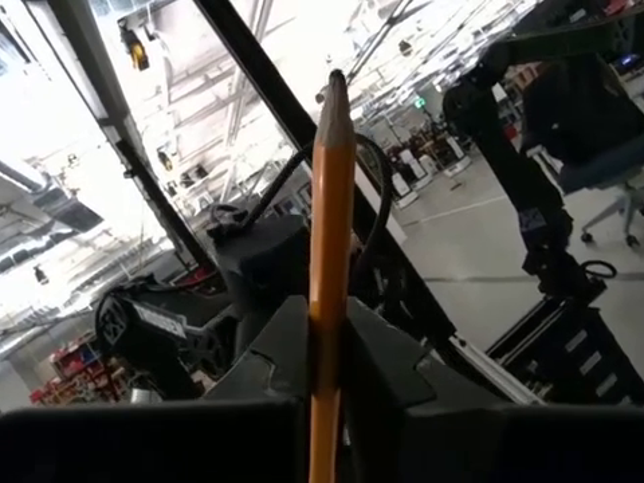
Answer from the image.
If you measured from the camera, how much farther would the spot at pixel x=616, y=181 be than the spot at pixel x=491, y=86 (m)?
1.82
How far is the spot at pixel x=55, y=324 from me, looking through this camera (m)?
4.67
From this vantage point, how far off is the spot at pixel x=108, y=260 (m)?
4.81
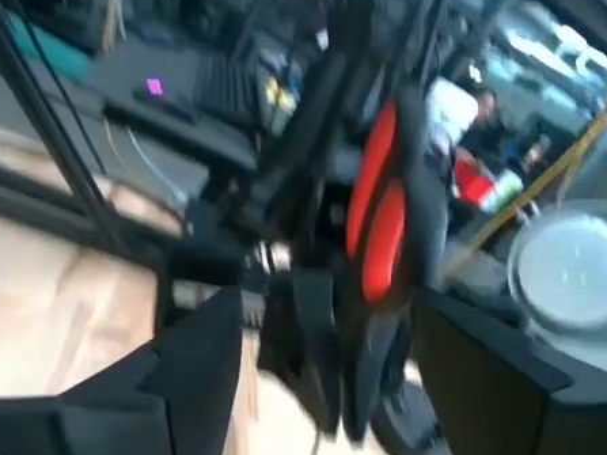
If you measured from the camera, how much farther would the spot at pixel x=238, y=169 be than the spot at pixel x=554, y=217 (m)?
0.41
How far is the spot at pixel x=594, y=45 from me, looking through this camera (m)?
3.47
From this vantage point, how far off is the spot at pixel x=587, y=265 (m)?
0.38
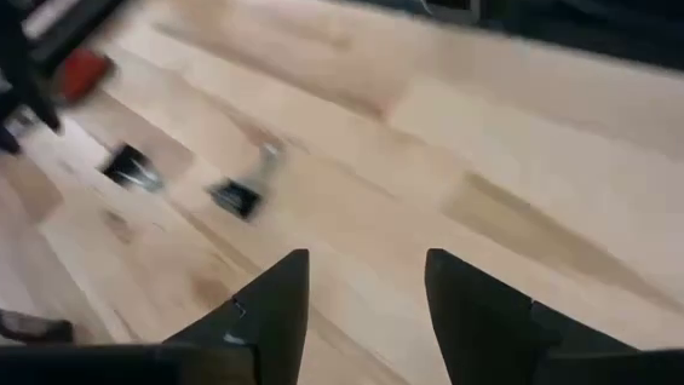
If you measured from the camera, how much farther would the spot at pixel x=136, y=132 be than the clips at x=237, y=197 (m)?
0.09
How far is the spot at pixel x=424, y=97 from me, looking through this camera (m)?
0.27
From this vantage point, how far off is the spot at pixel x=432, y=207 (m)?
0.23
